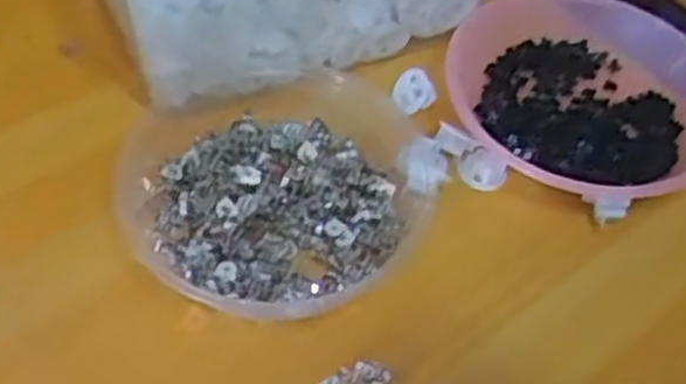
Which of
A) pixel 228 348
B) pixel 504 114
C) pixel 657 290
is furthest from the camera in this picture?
pixel 504 114

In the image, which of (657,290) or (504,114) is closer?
(657,290)

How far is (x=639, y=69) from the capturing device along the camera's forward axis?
0.670 meters

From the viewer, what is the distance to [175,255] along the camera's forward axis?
535 mm

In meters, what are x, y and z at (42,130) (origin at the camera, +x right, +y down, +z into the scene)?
(-0.198, -0.041, 0.587)

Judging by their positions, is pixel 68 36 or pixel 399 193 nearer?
pixel 399 193

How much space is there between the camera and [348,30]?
25.33 inches

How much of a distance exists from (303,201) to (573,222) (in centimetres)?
18.0

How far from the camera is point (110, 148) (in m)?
0.571

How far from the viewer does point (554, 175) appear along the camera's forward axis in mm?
572

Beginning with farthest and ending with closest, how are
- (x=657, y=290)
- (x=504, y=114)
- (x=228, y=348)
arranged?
1. (x=504, y=114)
2. (x=657, y=290)
3. (x=228, y=348)

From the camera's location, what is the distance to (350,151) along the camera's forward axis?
0.594 metres

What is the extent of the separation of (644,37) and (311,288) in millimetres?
331

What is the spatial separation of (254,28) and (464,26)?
153 millimetres

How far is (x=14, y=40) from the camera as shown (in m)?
0.653

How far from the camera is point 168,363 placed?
1.635 ft

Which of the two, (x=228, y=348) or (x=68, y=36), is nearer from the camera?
(x=228, y=348)

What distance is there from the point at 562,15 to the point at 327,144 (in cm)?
22.2

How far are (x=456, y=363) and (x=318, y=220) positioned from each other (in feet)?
0.396

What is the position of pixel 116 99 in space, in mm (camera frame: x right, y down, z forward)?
(-156, -63, 613)

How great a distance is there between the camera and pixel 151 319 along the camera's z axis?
51.3 cm

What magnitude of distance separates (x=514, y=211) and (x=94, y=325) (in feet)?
0.935

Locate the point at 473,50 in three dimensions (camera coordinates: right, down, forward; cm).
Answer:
(9.7, -10.5, 66.6)
